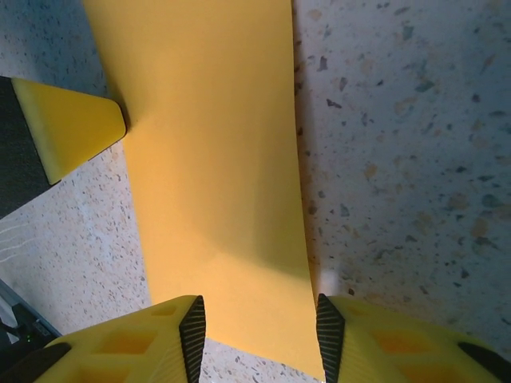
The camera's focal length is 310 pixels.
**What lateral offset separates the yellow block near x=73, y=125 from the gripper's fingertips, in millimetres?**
Roughly 66 mm to the left for the yellow block near x=73, y=125.

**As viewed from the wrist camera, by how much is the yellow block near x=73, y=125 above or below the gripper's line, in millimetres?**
46 mm up in the tool frame.

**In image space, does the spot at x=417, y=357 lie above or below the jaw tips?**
In the picture, the spot at x=417, y=357 is below the jaw tips.

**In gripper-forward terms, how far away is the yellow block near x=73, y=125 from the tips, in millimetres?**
40 mm or so.

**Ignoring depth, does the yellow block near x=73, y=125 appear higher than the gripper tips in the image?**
Yes.

